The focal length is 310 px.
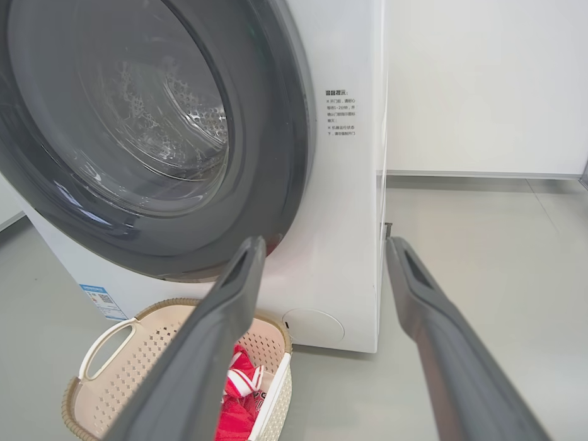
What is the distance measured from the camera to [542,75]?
0.745 meters

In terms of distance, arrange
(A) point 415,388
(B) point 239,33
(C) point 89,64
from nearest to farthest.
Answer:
(B) point 239,33 → (C) point 89,64 → (A) point 415,388

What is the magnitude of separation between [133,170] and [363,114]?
35.4cm

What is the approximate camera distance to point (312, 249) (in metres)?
0.422

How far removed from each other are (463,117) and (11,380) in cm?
126.4

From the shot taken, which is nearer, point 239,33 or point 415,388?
point 239,33

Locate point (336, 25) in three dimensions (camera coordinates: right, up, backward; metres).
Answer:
(0.038, 0.174, -0.281)

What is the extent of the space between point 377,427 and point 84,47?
66.7 cm

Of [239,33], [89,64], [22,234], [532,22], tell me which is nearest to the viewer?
[239,33]

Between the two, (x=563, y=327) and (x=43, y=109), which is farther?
(x=563, y=327)

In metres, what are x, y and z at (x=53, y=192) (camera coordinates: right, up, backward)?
(-0.352, 0.041, -0.464)

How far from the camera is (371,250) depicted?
1.310ft

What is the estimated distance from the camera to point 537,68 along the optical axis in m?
0.741

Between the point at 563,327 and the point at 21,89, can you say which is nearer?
the point at 21,89

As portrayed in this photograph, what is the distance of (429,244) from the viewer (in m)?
0.799

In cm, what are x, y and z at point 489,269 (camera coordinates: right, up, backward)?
(46.0, -11.5, -68.4)

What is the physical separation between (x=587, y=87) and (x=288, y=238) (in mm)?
887

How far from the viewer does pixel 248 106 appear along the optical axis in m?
0.307

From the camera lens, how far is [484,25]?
2.424ft

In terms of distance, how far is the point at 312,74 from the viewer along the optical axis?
1.005 feet

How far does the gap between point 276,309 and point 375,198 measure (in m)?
0.265

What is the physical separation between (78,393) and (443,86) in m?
1.025

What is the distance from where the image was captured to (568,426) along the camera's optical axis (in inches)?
15.43
